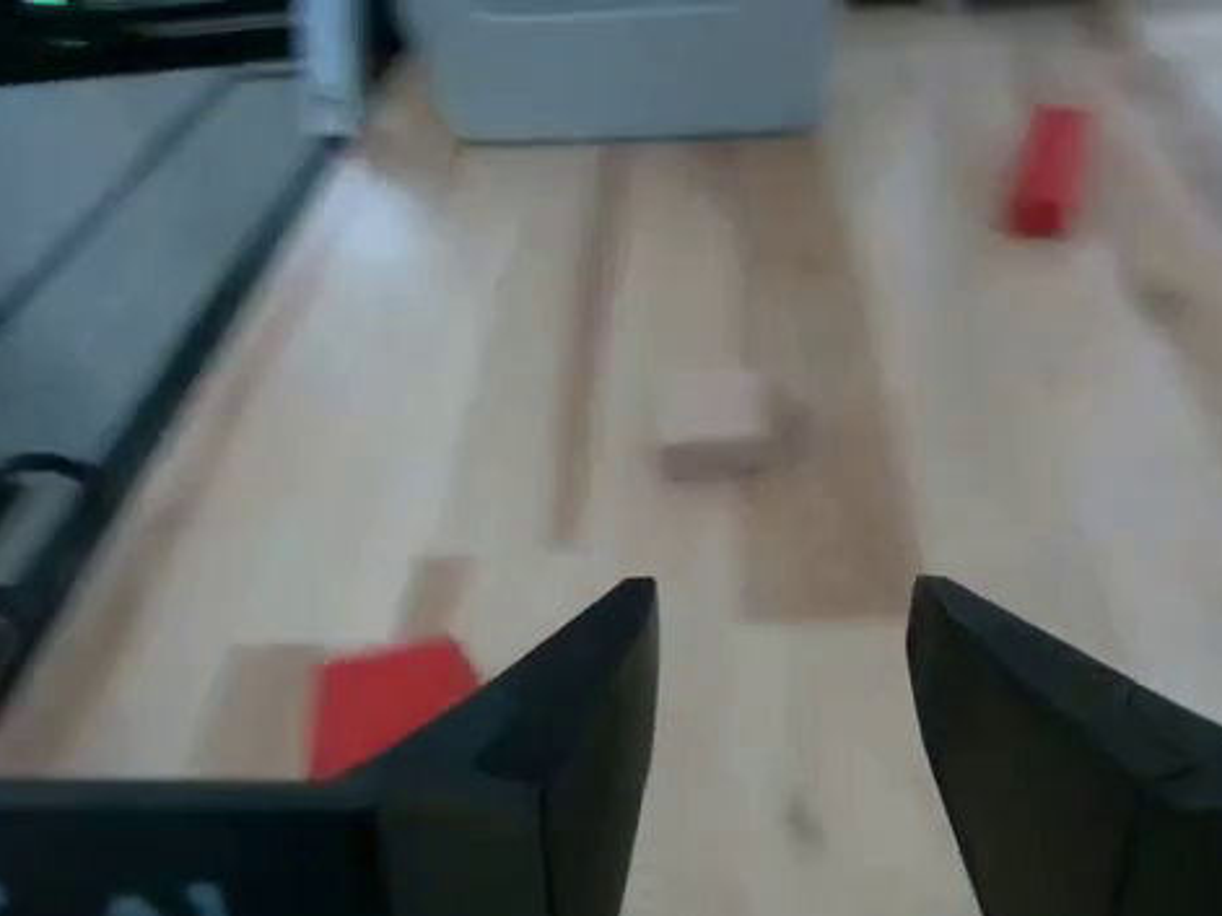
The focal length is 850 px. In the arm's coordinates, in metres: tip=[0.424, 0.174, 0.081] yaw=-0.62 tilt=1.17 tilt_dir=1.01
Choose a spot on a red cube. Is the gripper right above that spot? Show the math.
Red cube: pixel (390, 707)
Going straight down, the gripper lands at: (825, 877)
Offset right in the picture ≈ -0.085 m
Offset up in the picture ≈ 0.025 m
Picture right, in the arm's axes = (cos(yaw), sin(yaw)) = (cos(-0.62), sin(-0.62)) = (0.814, -0.581)
Picture up, in the arm's axes = (-sin(yaw), cos(yaw)) = (0.581, 0.814)
Move = offset right · picture right + offset up · picture up = -0.085 · (0.814, -0.581) + 0.025 · (0.581, 0.814) = (-0.055, 0.070) m
New position = tip + move = (0.424, 0.174) + (-0.055, 0.070) = (0.369, 0.244) m
Length of the move = √((-0.055)² + 0.070²) = 0.089 m
Lined up (within 0.02 m)? 0.089 ≥ 0.02, so no
